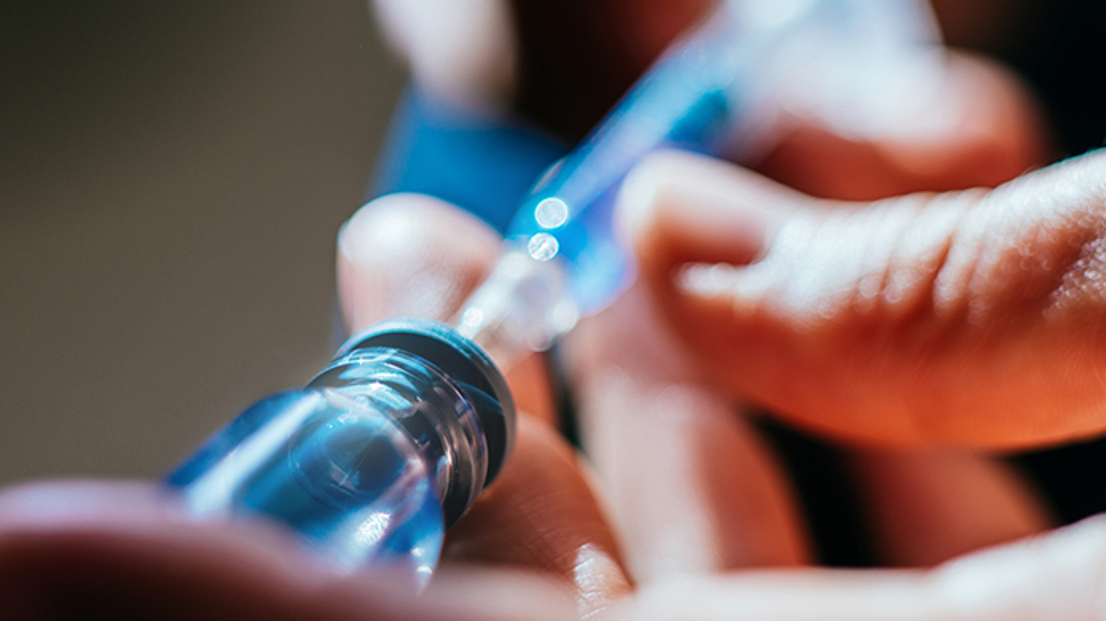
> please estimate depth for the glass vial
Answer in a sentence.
The estimated depth of the glass vial from the camera is 100 mm.
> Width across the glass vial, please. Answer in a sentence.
In reality, the glass vial is 18 mm wide.
